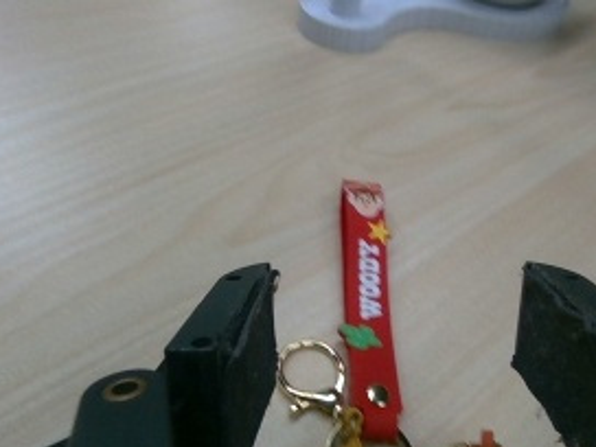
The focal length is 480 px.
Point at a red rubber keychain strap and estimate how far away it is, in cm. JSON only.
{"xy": [364, 331], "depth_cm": 16.7}
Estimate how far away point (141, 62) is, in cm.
25.6
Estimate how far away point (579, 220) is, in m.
0.235
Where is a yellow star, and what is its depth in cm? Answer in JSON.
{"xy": [380, 233], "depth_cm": 19.1}
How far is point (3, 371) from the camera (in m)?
0.146
